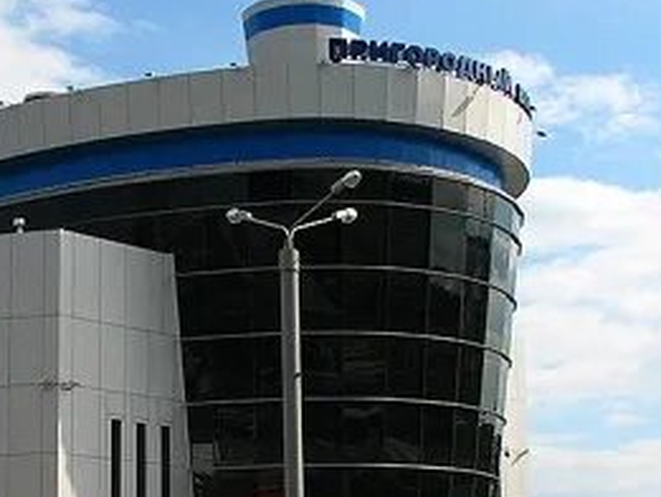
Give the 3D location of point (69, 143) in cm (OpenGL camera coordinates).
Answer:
(-1017, 413, -6184)

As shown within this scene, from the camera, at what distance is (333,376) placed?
59.6 metres

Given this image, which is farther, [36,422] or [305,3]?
[305,3]

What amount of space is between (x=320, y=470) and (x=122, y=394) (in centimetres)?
819

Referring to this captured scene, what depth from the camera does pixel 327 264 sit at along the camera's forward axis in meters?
59.8

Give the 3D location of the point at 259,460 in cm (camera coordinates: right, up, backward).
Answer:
(-262, -788, -5911)

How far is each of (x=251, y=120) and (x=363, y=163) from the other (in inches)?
178

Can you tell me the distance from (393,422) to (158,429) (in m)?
8.99

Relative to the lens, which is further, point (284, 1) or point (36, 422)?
point (284, 1)

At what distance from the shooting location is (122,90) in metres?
61.6

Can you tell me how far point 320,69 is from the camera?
61.0 metres

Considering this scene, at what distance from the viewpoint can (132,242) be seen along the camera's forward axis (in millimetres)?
60615

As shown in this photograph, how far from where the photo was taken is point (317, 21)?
65681 mm

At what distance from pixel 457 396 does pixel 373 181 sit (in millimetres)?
9017

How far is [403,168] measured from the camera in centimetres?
6154

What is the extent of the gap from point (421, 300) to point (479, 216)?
479cm

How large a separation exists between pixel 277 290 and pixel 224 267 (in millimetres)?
2318

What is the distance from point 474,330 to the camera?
207 ft

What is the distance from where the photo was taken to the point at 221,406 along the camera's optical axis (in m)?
59.2

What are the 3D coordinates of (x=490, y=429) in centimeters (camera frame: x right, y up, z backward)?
(637, -727, -6447)
